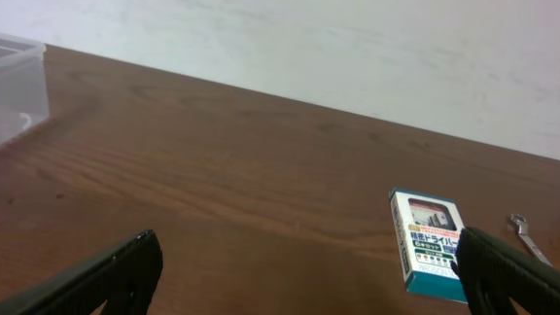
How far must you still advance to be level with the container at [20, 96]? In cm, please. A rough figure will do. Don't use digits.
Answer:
Twenty-seven centimetres
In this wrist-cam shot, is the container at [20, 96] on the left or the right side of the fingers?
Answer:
Left
